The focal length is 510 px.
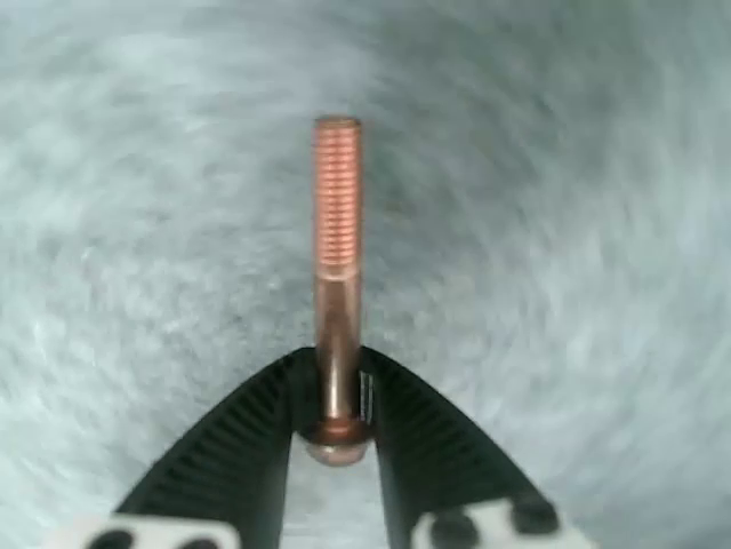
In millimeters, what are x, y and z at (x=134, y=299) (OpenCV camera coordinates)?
(-71, 7, 160)

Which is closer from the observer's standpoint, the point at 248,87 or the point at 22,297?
the point at 248,87

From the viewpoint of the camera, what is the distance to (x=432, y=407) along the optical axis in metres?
0.105

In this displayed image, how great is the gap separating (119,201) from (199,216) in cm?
2.2

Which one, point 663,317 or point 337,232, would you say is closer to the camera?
point 337,232

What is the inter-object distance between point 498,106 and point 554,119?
1.4 centimetres

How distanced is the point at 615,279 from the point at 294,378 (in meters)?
0.093

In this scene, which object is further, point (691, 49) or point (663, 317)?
point (663, 317)

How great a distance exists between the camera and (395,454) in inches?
3.67

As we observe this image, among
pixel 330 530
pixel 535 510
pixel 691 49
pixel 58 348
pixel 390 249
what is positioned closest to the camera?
pixel 535 510

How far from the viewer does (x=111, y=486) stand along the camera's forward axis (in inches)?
8.45

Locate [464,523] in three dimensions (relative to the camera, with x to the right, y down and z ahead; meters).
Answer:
(0.014, 0.036, 0.075)

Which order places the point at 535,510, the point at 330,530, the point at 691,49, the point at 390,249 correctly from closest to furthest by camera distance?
the point at 535,510
the point at 691,49
the point at 390,249
the point at 330,530

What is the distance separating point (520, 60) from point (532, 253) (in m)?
0.051

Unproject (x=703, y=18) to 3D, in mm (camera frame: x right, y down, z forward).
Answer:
(71, -54, 107)

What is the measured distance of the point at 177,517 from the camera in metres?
0.078

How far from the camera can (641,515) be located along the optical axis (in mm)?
200

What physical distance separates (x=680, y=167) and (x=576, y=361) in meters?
0.065

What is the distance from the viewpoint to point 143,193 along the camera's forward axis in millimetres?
139

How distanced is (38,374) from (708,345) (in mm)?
219

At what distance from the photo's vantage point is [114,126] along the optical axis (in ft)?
0.424

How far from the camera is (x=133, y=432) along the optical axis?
195mm

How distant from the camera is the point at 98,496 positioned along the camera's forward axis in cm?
21.9
